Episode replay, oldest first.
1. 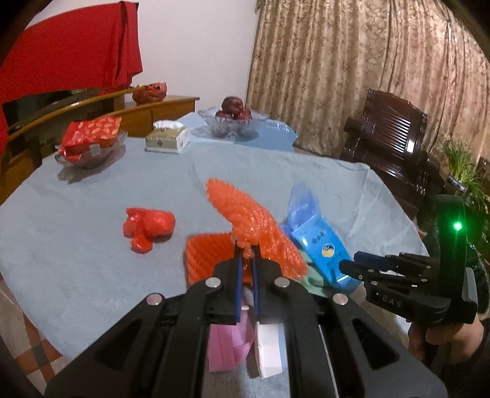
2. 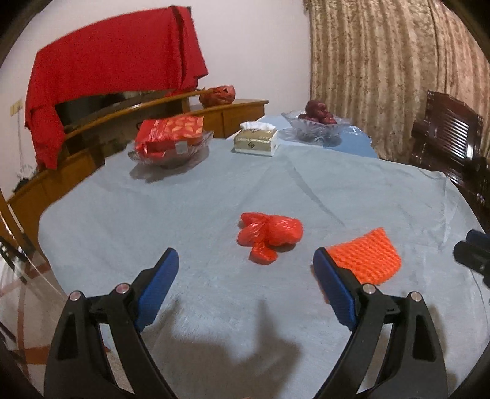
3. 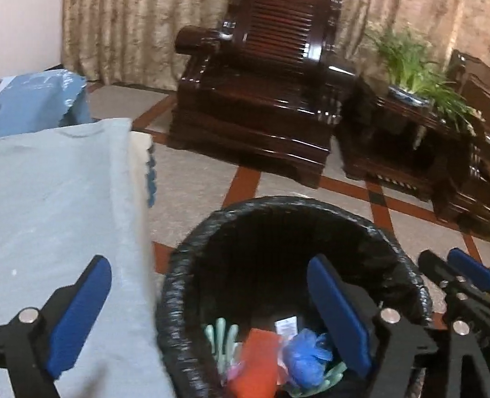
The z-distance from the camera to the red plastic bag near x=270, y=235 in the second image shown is two hundred forty-three millimetres.
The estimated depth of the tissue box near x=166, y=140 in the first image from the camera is four hundred ninety-five millimetres.
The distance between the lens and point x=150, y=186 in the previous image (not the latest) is four hundred twenty-eight millimetres.
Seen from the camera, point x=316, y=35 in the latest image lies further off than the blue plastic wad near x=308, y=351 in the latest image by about one thousand eighty-nine millimetres.
